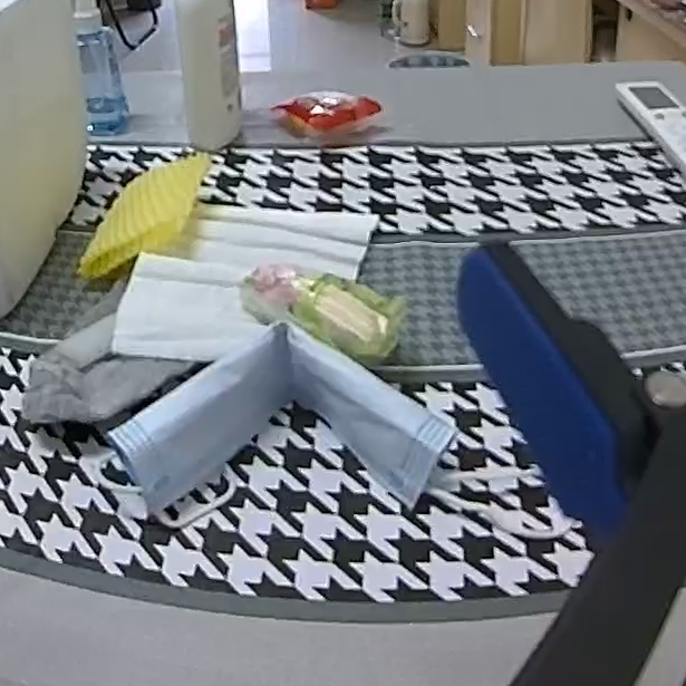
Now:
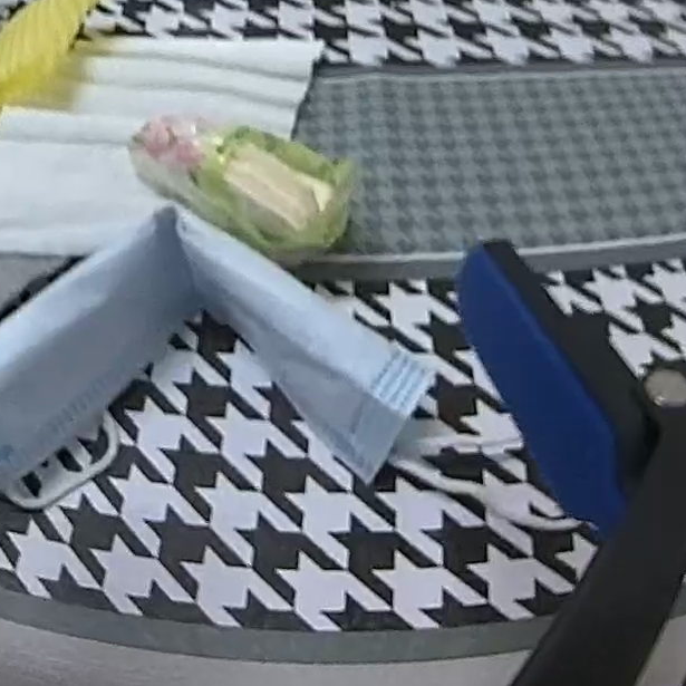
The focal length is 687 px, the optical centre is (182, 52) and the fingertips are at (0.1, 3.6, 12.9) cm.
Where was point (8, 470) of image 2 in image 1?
[157, 502]
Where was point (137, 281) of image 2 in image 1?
[258, 373]
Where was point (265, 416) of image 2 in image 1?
[339, 467]
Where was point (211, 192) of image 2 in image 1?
[303, 318]
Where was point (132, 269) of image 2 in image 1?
[255, 364]
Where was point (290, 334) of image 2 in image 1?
[363, 403]
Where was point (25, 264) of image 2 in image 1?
[161, 366]
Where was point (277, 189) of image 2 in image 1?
[352, 315]
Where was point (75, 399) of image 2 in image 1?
[208, 453]
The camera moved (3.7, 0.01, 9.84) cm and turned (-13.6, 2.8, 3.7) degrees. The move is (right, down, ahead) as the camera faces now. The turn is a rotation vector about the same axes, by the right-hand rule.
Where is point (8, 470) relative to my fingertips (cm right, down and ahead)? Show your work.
In image 1: (157, 502)
Lens distortion: too large to triangulate
Depth ≈ 15.6 cm
Right of the camera ≈ -4.7 cm
Down from the camera ≈ 11.3 cm
From the fingertips = (right, down, depth) - fingertips = (-4.7, 11.3, 15.6) - (0.1, 3.6, 12.9) = (-4.8, 7.7, 2.7) cm
Between the fingers? no
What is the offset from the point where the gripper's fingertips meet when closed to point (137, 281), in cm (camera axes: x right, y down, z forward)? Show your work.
In image 1: (258, 373)
Lens distortion: too large to triangulate
Depth ≈ 18.3 cm
Right of the camera ≈ -1.2 cm
Down from the camera ≈ 6.4 cm
From the fingertips = (right, down, depth) - fingertips = (-1.2, 6.4, 18.3) - (0.1, 3.6, 12.9) = (-1.3, 2.8, 5.4) cm
Between the fingers? no
